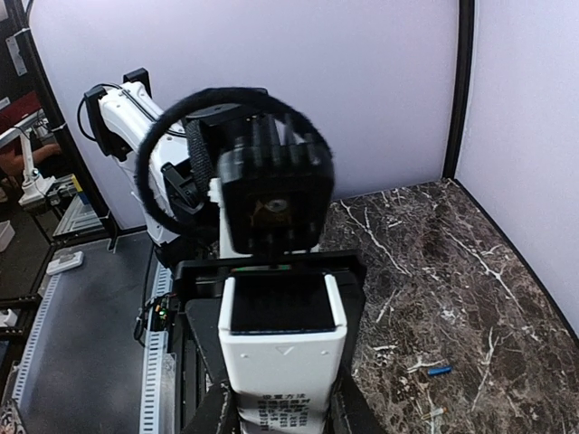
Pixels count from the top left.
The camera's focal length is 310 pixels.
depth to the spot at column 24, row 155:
948 millimetres
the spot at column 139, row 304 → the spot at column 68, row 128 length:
454 millimetres
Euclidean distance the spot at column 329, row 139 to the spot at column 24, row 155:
1185 millimetres
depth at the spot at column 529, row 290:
498 millimetres
